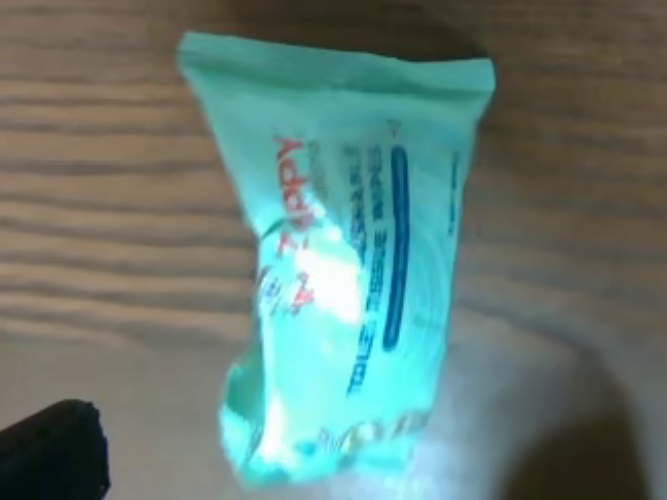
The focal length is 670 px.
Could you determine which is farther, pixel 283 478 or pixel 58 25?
pixel 58 25

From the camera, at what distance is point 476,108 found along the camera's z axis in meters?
0.18

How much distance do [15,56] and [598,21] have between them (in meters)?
0.18

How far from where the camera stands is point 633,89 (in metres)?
0.19

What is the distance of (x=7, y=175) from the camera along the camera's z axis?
8.62 inches

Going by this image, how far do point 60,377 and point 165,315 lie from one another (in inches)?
1.58

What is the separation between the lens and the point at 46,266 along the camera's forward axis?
222mm

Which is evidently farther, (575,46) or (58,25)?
(58,25)

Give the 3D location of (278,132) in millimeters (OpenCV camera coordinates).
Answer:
(-12, -26, 151)

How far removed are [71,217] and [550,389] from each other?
158 mm

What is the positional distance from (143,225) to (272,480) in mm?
87

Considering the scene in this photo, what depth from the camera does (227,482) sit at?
0.739ft

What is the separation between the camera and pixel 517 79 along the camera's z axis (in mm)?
191

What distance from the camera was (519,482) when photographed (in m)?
0.21

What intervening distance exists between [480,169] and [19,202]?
143mm

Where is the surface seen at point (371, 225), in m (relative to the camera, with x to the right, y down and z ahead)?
(0.009, -0.006, 0.159)

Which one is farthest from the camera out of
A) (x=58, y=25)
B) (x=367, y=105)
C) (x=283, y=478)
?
(x=58, y=25)

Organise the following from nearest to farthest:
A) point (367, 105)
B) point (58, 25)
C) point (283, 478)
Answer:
point (367, 105), point (283, 478), point (58, 25)

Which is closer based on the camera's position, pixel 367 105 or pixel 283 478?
pixel 367 105

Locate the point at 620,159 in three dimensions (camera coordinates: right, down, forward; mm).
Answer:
(86, -27, 190)

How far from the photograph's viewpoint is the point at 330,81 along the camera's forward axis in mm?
158

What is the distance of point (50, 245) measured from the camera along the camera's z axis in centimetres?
22.1

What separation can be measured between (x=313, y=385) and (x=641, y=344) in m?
0.10
